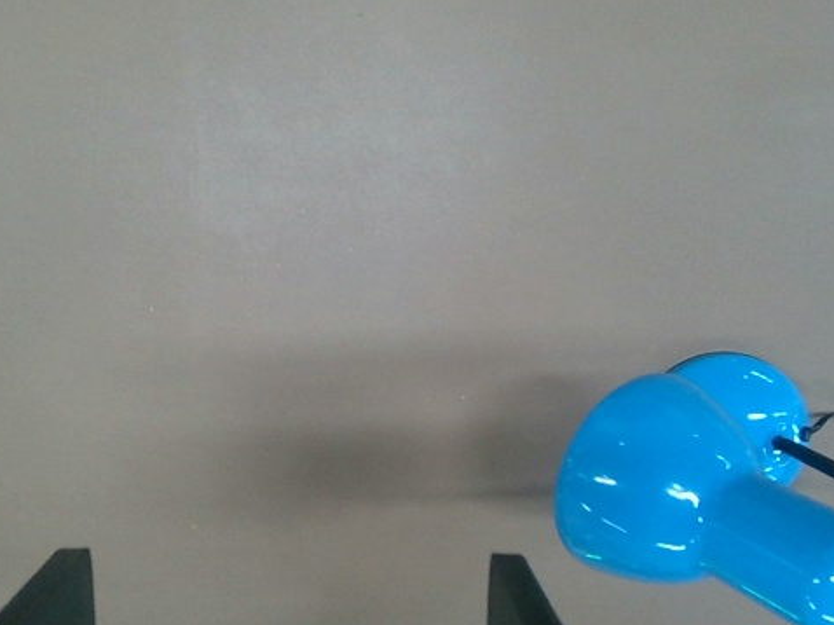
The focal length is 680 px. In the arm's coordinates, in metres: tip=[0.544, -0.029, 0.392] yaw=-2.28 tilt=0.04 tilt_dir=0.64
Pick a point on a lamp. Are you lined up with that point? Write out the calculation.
Lamp: pixel (670, 494)
Going straight down, the gripper lands at: (344, 342)
Error right in the image ≈ 0.165 m
Error up in the image ≈ -0.043 m
Image right, in the arm's axes = (cos(yaw), sin(yaw)) = (cos(-2.28), sin(-2.28)) = (-0.651, -0.759)
Image up, in the arm's axes = (-sin(yaw), cos(yaw)) = (0.759, -0.651)
Move = error right × image right + error up × image up = 0.165 × (-0.651, -0.759) + (-0.043) × (0.759, -0.651) = (-0.140, -0.097) m
Target = tip + move = (0.544, -0.029) + (-0.140, -0.097) = (0.404, -0.126) m
Length of the move = √((-0.140)² + (-0.097)²) = 0.170 m
Lined up (within 0.02 m)? 0.170 ≥ 0.02, so no
